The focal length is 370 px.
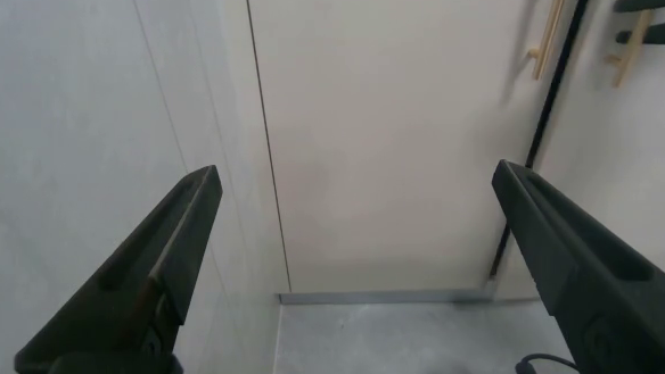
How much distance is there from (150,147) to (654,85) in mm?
619

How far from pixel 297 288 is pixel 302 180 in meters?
0.275

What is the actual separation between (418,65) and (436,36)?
0.039 m

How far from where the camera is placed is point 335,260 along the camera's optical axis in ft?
2.290

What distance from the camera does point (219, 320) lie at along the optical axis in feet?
1.329

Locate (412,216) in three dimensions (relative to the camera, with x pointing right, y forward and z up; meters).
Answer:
(0.136, 0.629, -0.050)

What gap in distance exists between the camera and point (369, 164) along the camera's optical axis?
0.561 m

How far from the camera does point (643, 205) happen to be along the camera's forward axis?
0.630 metres

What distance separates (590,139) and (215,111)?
53.0 cm

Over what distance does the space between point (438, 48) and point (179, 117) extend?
0.320 m

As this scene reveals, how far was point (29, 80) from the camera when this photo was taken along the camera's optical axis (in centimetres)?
15.6

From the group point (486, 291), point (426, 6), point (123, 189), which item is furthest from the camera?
point (486, 291)

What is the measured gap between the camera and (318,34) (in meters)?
0.436

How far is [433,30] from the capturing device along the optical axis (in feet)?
1.451

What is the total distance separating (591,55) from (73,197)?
566 millimetres

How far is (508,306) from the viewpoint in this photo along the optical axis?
836 mm

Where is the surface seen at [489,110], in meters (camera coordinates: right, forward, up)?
(0.216, 0.511, 0.105)

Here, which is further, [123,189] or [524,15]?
[524,15]

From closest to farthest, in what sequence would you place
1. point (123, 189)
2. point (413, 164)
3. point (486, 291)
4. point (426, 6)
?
point (123, 189), point (426, 6), point (413, 164), point (486, 291)

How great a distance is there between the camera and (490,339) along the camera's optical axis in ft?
2.558

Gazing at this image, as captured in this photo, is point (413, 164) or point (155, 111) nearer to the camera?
point (155, 111)

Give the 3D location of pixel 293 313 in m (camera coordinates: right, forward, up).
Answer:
(-0.087, 0.819, -0.281)
